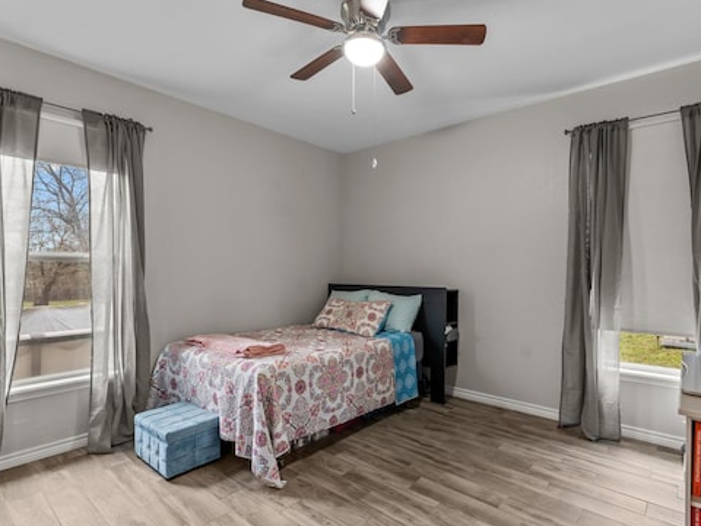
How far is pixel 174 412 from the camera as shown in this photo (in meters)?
2.49

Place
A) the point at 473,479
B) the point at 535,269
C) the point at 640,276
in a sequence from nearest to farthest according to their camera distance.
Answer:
1. the point at 473,479
2. the point at 640,276
3. the point at 535,269

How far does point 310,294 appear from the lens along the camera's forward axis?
169 inches

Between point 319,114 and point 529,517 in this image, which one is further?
point 319,114

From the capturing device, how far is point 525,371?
3.18 m

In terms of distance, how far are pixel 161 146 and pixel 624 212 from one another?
11.6ft

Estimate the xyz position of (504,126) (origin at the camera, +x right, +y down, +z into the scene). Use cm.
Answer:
(138, -120, 336)

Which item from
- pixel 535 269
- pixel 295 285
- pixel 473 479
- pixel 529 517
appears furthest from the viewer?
pixel 295 285

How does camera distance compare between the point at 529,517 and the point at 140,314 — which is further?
the point at 140,314

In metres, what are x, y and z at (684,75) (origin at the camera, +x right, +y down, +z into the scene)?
(2.26, -1.26, 2.51)

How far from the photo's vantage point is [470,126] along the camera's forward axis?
11.7 ft

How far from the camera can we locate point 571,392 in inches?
109

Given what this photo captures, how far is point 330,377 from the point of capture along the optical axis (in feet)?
8.60

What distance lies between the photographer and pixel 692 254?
7.80 ft

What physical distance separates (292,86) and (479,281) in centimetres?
229

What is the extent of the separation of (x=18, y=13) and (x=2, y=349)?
1.89 m

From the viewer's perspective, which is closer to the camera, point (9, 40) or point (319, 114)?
point (9, 40)

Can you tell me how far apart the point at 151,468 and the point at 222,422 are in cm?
51

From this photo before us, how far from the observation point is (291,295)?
4.08 metres

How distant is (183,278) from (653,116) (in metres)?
3.74

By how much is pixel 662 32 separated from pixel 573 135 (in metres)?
0.79

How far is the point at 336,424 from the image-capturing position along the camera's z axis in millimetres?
2622

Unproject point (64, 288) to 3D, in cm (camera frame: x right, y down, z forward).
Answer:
(-201, 19, 278)
